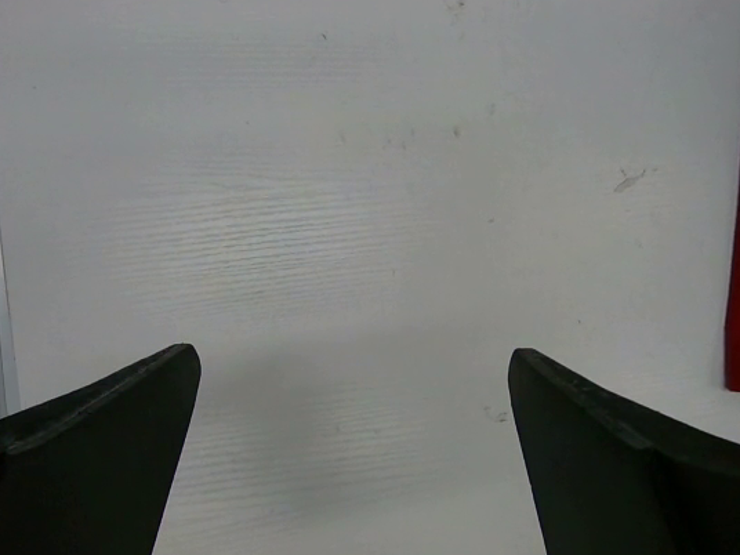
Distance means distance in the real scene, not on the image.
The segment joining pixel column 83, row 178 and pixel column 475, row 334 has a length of 25.2 cm.
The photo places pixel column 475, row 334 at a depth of 34.8 cm.
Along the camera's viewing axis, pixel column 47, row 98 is 30.5 cm out.
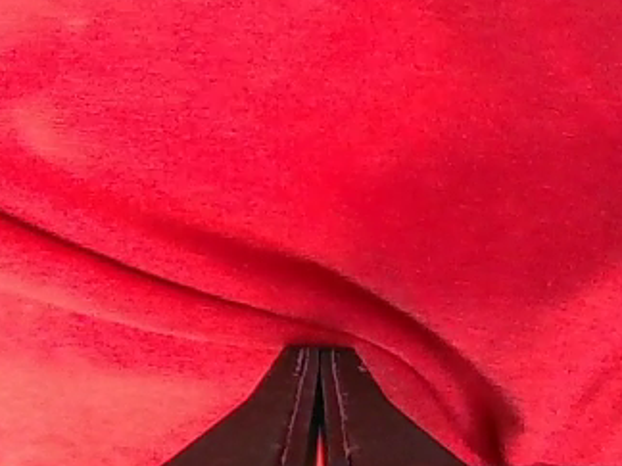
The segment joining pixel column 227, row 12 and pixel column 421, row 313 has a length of 6.7 cm.
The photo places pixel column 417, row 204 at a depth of 13.3 cm.
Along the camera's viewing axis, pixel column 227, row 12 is 11.5 cm out.
